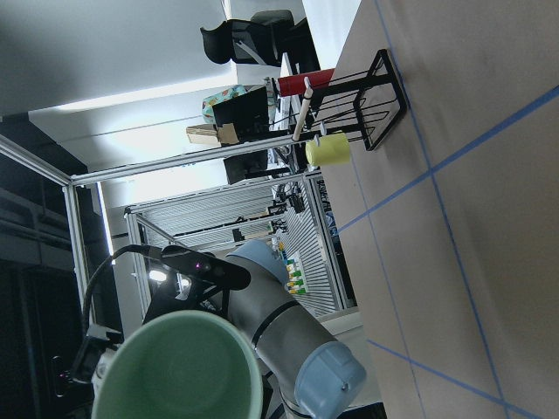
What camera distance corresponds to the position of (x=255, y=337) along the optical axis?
472 mm

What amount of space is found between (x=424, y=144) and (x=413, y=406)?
765mm

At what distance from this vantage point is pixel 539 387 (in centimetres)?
55.9

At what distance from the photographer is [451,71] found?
602mm

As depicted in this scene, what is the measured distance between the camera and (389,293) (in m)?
1.105

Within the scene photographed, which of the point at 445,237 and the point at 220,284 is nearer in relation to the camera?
the point at 220,284

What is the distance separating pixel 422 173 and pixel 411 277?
0.278 metres

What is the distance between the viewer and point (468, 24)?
53.9cm

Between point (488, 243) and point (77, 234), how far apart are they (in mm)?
1421

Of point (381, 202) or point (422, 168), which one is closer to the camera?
point (422, 168)

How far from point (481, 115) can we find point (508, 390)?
434 mm

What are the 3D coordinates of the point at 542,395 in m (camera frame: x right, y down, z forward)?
(0.366, 0.262, 0.557)

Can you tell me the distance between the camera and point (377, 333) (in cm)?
129.9

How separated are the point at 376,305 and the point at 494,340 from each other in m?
0.614

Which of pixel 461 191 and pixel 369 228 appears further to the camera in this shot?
pixel 369 228

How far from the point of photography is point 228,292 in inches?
16.73

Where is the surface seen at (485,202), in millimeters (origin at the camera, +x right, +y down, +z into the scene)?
(302, -9, 592)

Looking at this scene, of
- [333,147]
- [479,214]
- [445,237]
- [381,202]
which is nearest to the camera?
[479,214]

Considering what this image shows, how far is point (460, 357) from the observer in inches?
30.45

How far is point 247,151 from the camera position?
163.5 centimetres

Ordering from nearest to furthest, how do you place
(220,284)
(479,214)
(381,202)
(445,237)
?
(220,284)
(479,214)
(445,237)
(381,202)

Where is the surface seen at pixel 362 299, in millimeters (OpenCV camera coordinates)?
(287, 321, 1405)

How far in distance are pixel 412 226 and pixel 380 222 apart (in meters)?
0.191
